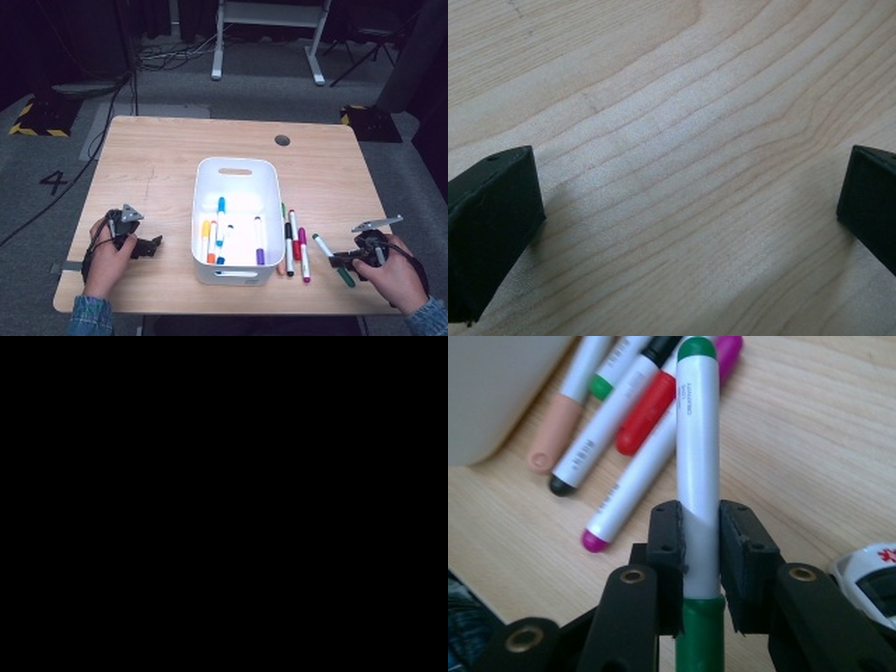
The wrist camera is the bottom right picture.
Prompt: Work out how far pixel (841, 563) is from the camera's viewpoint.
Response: 122 mm

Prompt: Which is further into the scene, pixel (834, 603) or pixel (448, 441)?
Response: Pixel (448, 441)

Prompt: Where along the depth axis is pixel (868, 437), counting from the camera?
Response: 142 mm

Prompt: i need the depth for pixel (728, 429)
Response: 160 mm

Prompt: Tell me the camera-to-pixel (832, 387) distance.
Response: 151 mm

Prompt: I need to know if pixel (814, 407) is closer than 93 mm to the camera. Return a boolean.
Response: False

